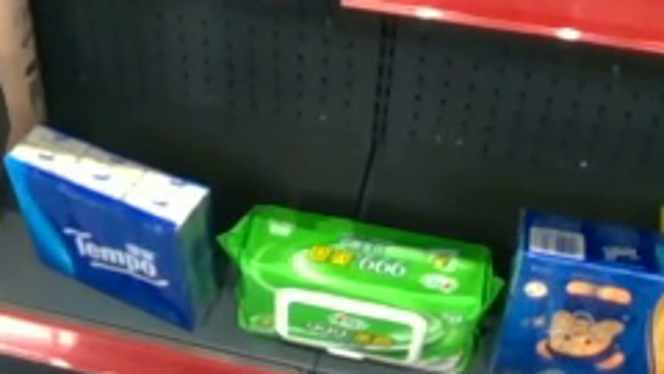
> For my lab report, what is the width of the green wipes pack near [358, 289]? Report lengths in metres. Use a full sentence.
The real width of the green wipes pack near [358, 289] is roughly 0.096 m.
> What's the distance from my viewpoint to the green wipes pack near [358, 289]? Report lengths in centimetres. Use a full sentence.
The range from the camera to the green wipes pack near [358, 289] is 63.9 cm.
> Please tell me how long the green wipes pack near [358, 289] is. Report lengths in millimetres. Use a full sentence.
The overall length of the green wipes pack near [358, 289] works out to 172 mm.
